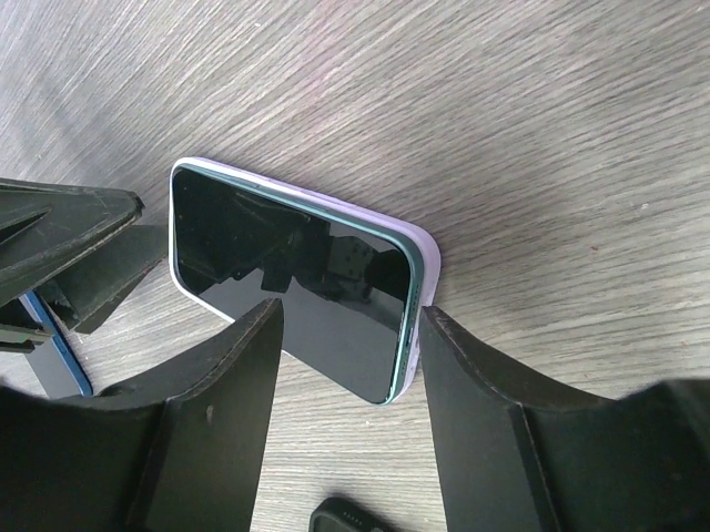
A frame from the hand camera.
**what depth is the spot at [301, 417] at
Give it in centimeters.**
22.3

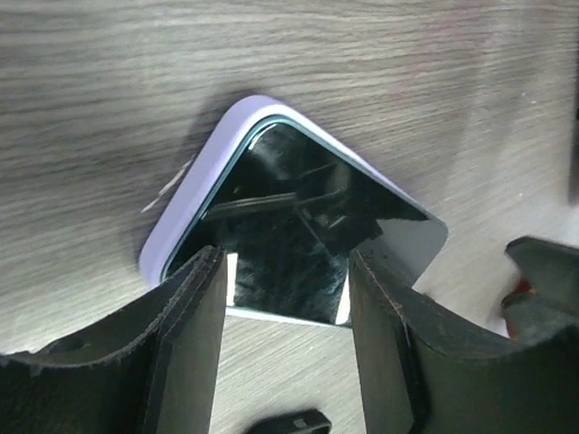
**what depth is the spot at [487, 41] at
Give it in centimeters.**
22.1

